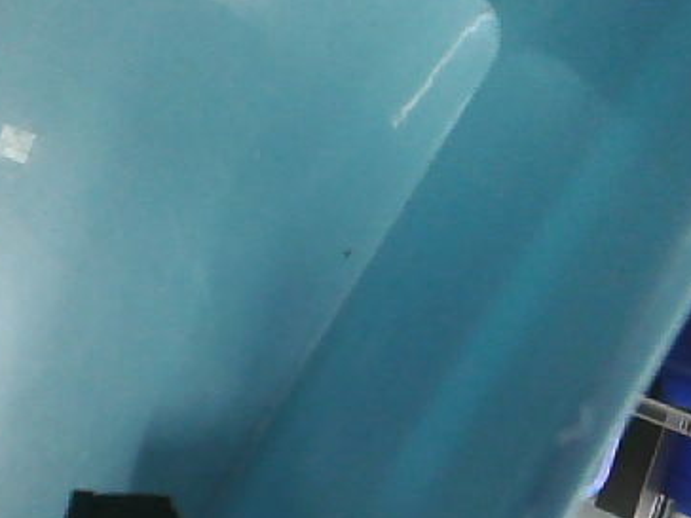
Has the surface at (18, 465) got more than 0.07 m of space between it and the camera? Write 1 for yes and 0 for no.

1

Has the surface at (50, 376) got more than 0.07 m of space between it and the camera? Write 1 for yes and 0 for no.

1

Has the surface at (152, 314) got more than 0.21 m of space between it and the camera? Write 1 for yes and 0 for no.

0

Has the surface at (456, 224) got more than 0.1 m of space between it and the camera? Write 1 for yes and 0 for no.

1

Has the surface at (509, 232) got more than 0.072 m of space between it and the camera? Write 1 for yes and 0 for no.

1

